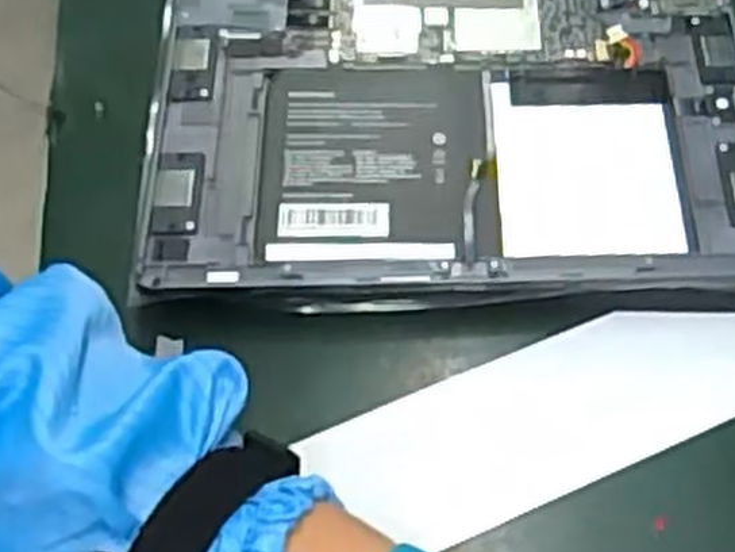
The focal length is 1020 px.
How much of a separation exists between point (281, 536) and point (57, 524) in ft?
0.215

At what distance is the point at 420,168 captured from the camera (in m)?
0.420

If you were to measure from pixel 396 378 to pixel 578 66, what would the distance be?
0.159 metres

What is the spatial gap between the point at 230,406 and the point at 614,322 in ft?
0.536

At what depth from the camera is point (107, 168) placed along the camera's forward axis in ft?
1.492

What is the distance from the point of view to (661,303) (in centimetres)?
41.1

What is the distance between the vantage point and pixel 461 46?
44.8cm

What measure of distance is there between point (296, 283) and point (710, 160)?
0.179m

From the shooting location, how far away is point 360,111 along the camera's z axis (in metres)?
0.433

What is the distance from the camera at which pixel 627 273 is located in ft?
1.296

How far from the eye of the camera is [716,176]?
41.3 cm

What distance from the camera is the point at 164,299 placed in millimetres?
398

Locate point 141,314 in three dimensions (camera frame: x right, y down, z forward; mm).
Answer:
(-83, 12, 397)

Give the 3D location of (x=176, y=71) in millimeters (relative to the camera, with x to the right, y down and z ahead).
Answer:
(-82, -90, 444)

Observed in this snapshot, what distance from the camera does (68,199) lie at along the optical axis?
450mm

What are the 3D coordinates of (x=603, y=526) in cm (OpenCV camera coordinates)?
(8.7, 8.9, 38.0)
